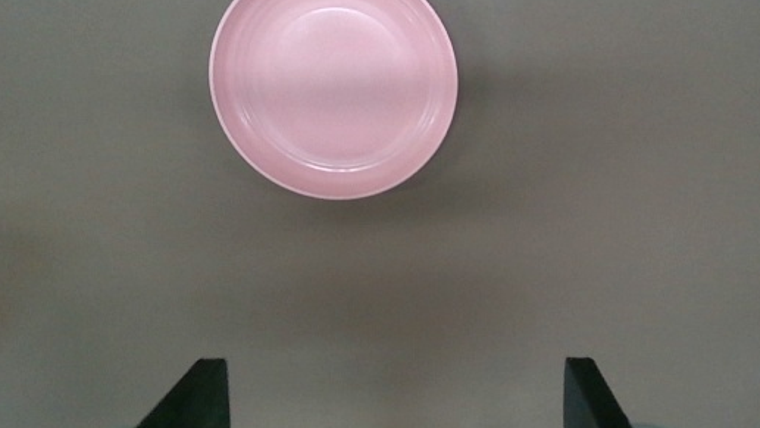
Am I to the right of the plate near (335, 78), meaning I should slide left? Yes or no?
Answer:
yes
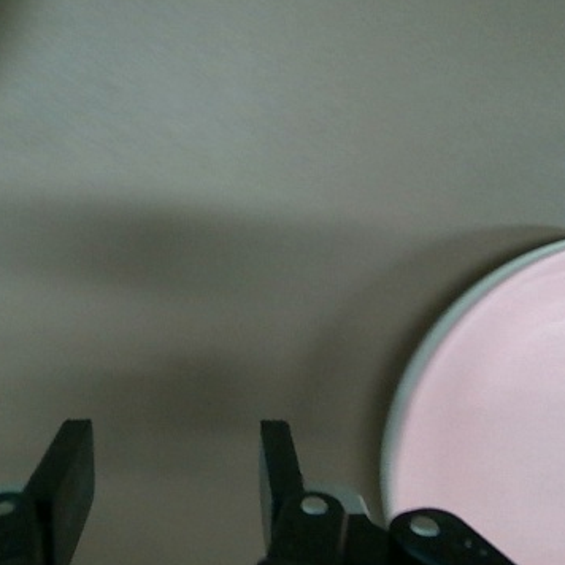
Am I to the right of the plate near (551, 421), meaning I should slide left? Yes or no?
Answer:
no
